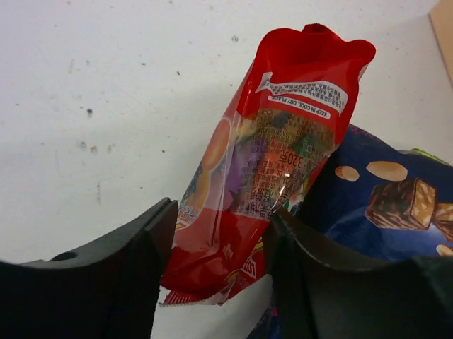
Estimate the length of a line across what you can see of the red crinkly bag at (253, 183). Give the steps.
Real size ≈ 15.2 cm
Endpoints: (191, 303), (332, 31)
Size in the image = √((332 - 191)² + (303 - 31)²) = 306 px
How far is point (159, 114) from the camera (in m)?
0.262
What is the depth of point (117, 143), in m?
0.253
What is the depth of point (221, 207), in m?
0.129
